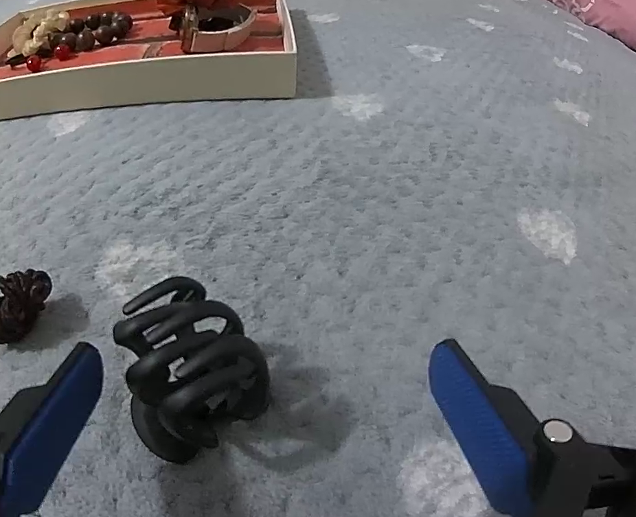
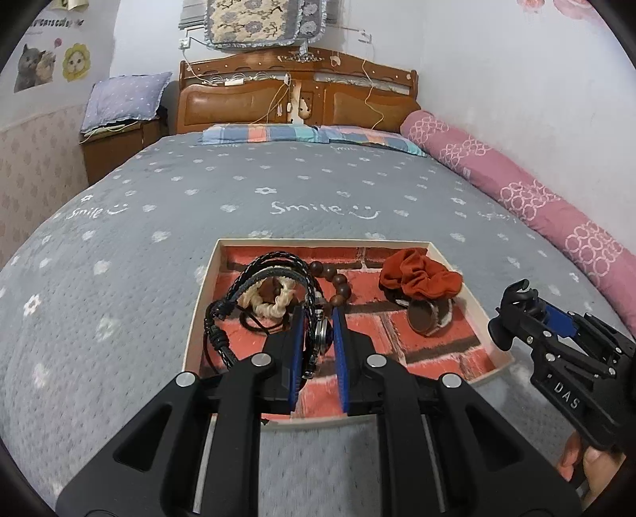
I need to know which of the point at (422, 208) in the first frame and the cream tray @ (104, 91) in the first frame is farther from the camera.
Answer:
cream tray @ (104, 91) in the first frame
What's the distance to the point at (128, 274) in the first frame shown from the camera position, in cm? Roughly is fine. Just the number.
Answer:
17
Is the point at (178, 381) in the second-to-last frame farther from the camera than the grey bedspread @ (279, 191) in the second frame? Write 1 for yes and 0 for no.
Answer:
0
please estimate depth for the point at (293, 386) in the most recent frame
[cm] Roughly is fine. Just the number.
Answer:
7
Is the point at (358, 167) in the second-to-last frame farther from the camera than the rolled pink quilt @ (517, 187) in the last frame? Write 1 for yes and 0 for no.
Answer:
0
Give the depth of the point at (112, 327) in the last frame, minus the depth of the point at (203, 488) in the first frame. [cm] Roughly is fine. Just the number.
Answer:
10
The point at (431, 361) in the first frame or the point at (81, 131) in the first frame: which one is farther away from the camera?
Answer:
point at (81, 131) in the first frame
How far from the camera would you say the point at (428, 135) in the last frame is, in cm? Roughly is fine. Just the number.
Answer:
128
